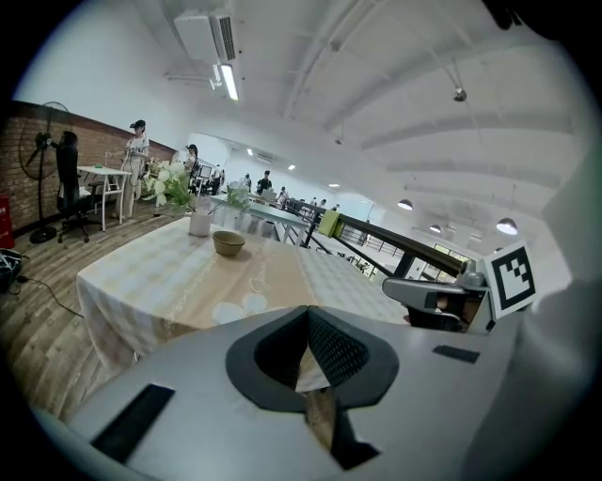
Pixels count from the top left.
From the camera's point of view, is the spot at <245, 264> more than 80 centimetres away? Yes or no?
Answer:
No
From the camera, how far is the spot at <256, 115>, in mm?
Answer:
3163 millimetres
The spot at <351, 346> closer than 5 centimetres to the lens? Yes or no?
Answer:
No
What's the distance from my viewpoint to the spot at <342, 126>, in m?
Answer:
3.086 metres
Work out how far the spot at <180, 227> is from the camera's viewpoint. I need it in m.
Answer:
0.472 metres
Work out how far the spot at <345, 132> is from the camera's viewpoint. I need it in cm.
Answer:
344.1 centimetres
